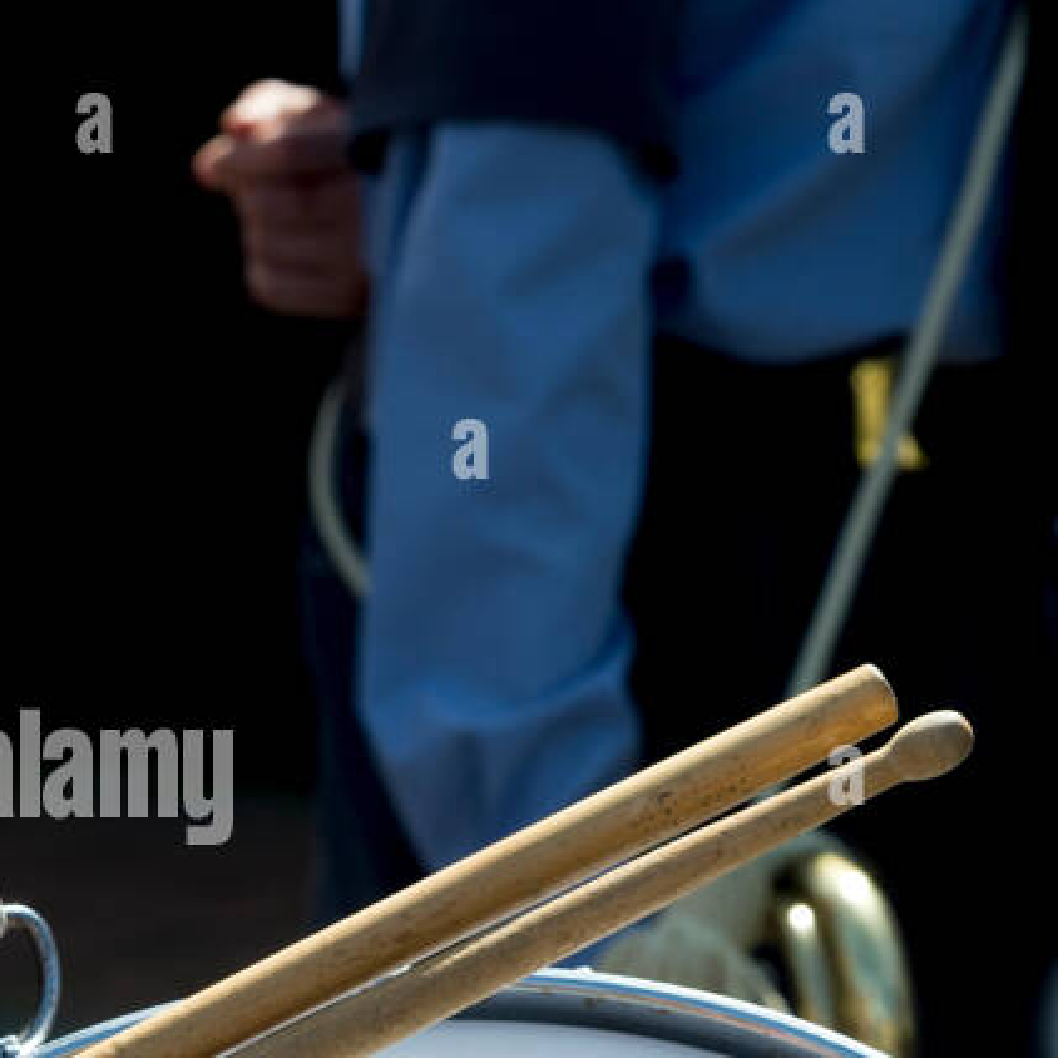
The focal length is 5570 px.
Between the wooden drumstick at pixel (x=334, y=1039) and the shirt sleeve at pixel (x=507, y=472), the one more in the foreground is the wooden drumstick.
